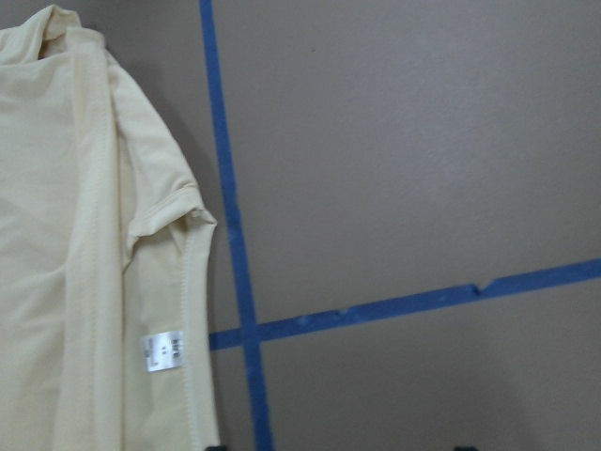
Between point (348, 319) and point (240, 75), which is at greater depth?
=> Point (240, 75)
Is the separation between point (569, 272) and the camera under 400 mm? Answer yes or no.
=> Yes
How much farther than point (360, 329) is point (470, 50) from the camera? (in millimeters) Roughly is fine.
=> Approximately 49 mm
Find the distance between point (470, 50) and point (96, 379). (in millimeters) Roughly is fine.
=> Approximately 306 mm
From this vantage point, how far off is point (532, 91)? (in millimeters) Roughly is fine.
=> Approximately 267 mm
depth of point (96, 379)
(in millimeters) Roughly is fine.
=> Approximately 245 mm
